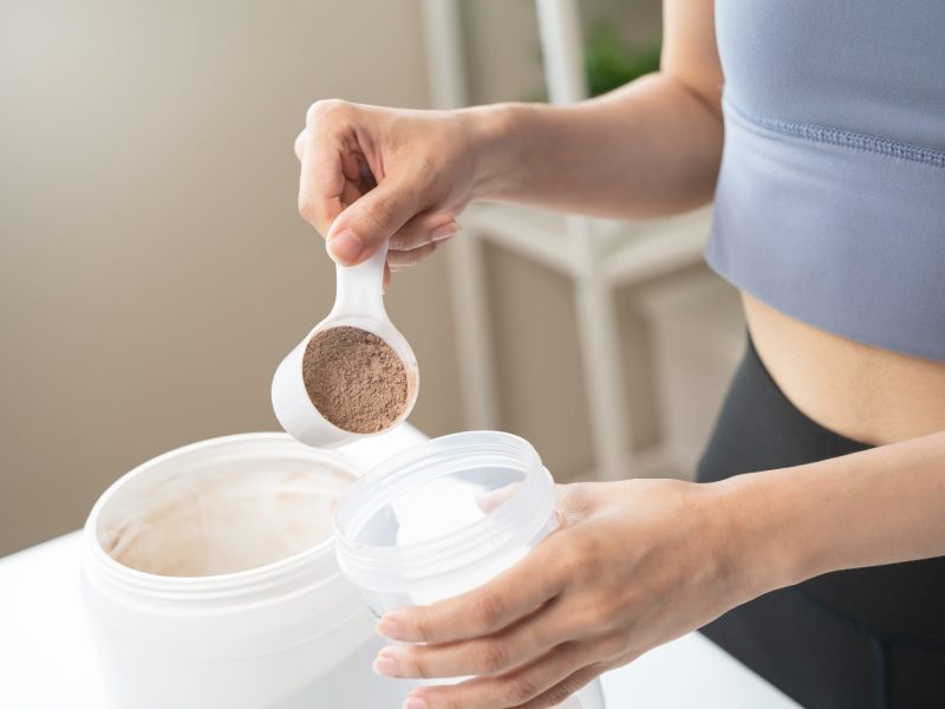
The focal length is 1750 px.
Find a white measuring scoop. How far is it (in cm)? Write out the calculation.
Location: (343, 313)
Opposite edges: (300, 441), (385, 242)
Size in the image = √((385 − 300)² + (441 − 242)²) = 216 px
Actual size ≈ 9.7 cm
Distance from the camera = focal length × actual size / size in the image = 1750 × 9.7 / 216 = 78.6 cm
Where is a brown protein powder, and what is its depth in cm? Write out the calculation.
Location: (354, 379)
Opposite edges: (313, 337), (395, 420)
Size in the image = √((395 − 313)² + (420 − 337)²) = 117 px
Actual size ≈ 5.2 cm
Distance from the camera = focal length × actual size / size in the image = 1750 × 5.2 / 117 = 77.8 cm
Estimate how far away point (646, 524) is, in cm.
67.4
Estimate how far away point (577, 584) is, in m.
0.658
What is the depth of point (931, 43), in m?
0.766
